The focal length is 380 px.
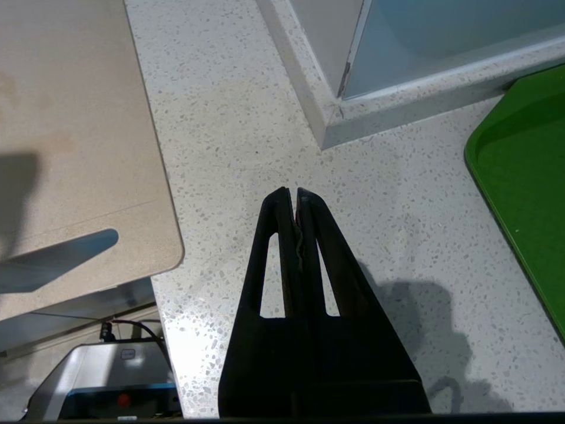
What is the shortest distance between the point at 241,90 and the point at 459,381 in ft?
1.025

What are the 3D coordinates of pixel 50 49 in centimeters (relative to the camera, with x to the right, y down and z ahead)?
(-24.8, -17.4, 38.6)

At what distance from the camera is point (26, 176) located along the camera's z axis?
327mm

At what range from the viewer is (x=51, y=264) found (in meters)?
0.306

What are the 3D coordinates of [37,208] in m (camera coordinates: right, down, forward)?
(-0.215, -0.003, 0.317)

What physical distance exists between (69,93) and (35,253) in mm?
168

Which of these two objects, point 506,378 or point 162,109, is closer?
point 506,378

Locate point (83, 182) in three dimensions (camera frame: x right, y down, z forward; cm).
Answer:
(-18.0, -2.7, 32.9)

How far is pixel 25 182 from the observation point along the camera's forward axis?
0.325 meters

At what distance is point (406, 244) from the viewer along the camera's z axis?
12.74 inches

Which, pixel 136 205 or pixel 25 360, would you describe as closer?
pixel 136 205

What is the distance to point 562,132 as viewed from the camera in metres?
0.363

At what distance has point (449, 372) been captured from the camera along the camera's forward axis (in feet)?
0.950

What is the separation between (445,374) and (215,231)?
0.688 ft

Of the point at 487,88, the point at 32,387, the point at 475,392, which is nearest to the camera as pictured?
the point at 475,392

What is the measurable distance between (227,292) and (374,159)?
177 mm

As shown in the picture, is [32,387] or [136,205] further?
[32,387]

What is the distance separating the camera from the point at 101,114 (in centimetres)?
35.6

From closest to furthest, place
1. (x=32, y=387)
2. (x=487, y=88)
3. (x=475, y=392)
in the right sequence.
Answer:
(x=475, y=392) < (x=487, y=88) < (x=32, y=387)

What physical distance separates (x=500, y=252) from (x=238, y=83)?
0.283 metres

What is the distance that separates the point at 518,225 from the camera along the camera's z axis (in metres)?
0.328

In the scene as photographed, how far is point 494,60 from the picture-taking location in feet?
1.156
